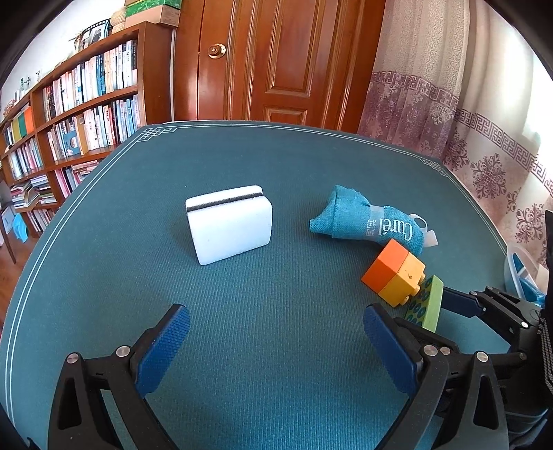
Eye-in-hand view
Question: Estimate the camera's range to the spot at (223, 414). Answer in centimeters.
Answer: 9.1cm

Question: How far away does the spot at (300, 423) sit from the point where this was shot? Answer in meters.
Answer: 0.092m

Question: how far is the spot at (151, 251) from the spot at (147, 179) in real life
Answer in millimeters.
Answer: 126mm

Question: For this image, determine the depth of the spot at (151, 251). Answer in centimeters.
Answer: 16.1cm

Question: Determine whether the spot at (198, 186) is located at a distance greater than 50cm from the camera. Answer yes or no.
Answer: No

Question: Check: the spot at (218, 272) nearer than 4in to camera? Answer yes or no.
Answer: No

